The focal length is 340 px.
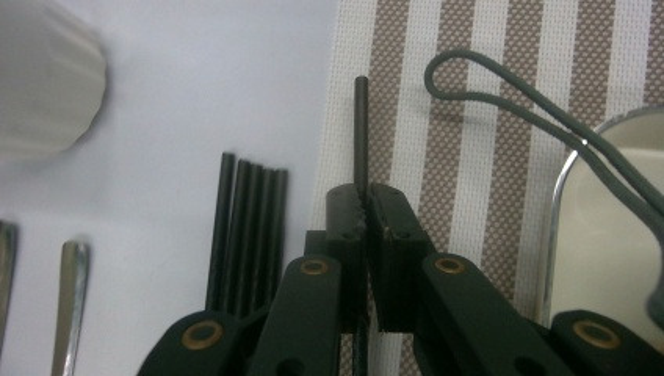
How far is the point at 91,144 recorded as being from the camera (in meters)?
0.132

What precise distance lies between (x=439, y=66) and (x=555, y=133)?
0.145ft

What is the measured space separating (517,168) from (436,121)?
0.031m

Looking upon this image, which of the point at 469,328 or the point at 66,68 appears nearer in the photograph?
the point at 469,328

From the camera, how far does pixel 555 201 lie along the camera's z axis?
11.2 centimetres

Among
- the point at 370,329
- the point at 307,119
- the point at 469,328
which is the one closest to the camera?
the point at 469,328

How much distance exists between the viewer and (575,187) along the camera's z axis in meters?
0.111

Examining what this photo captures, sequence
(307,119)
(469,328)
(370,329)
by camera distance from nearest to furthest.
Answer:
(469,328) < (370,329) < (307,119)

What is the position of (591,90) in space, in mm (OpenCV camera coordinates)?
(87, -33, 113)

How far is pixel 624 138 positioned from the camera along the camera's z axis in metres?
0.106

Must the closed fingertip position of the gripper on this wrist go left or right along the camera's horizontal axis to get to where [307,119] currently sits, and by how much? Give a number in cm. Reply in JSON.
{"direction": "left", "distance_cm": 1.7}

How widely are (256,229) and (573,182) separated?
10.8 centimetres

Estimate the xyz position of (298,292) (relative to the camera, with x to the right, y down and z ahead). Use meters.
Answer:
(-0.006, 0.019, 0.062)

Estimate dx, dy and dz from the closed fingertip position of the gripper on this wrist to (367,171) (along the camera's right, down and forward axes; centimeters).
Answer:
(0.4, -1.3, 0.6)

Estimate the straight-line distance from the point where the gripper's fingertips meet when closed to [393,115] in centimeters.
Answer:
3.6

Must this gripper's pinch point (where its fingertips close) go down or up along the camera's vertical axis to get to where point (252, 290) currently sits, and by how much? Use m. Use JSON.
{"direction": "down", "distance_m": 0.029}

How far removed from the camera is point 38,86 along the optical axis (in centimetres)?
10.3

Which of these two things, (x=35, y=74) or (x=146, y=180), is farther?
(x=146, y=180)

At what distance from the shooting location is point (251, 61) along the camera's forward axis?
0.126m

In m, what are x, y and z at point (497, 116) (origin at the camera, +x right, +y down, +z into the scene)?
(0.056, -0.025, 0.115)

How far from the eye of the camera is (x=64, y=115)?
11.6 cm

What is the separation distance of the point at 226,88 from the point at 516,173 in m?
0.107

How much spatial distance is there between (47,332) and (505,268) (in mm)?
170

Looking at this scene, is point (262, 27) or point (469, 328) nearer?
point (469, 328)

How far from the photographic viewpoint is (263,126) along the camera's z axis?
12.4 centimetres

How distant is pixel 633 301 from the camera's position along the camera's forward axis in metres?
0.108

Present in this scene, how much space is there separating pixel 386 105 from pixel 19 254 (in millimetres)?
152
